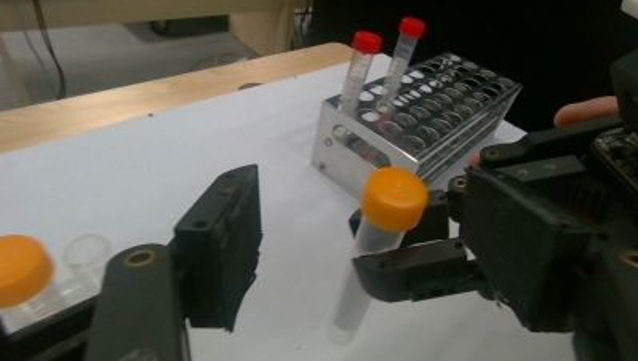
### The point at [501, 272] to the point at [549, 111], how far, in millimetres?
1061 millimetres

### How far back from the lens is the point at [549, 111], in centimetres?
94.0 centimetres

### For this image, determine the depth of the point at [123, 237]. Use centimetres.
25.8 centimetres

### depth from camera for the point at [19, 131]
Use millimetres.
352 millimetres

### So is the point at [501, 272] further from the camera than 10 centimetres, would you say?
no

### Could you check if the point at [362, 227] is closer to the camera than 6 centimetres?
no

